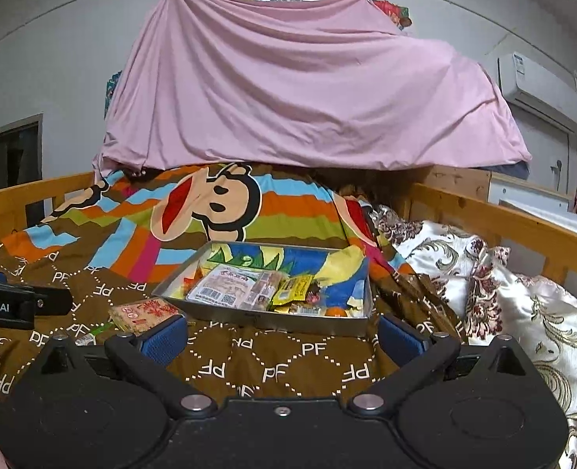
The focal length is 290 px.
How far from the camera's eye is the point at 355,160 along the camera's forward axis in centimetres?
87.9

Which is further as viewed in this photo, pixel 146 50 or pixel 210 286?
pixel 146 50

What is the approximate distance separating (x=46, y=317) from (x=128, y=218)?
14.39 inches

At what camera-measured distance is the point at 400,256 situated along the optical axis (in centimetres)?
61.5

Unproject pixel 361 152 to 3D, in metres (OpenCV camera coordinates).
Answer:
(0.228, -0.257, 0.878)

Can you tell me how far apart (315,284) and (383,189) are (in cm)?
70.1

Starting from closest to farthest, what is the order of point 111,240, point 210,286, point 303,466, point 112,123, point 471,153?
1. point 303,466
2. point 210,286
3. point 111,240
4. point 471,153
5. point 112,123

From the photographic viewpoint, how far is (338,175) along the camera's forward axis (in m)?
0.971

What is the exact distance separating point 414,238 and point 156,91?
1.092 m

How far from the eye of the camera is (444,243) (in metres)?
0.559

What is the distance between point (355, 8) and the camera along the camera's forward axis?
3.463 ft

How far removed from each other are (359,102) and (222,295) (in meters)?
0.711

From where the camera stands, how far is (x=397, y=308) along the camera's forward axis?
43.6cm

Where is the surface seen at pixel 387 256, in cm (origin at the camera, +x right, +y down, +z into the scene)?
(22.4, 4.9, 64.0)

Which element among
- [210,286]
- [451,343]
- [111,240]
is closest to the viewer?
[451,343]

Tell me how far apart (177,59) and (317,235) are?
94.1 centimetres

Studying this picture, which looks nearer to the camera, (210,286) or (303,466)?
(303,466)

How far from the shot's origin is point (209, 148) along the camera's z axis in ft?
3.119

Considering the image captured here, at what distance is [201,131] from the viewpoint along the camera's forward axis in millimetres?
985

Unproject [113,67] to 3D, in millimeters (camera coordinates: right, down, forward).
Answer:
(-857, -838, 1089)

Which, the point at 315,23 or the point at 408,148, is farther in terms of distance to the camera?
the point at 315,23

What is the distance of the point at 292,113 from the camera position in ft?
2.972

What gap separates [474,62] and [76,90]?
185.0 centimetres
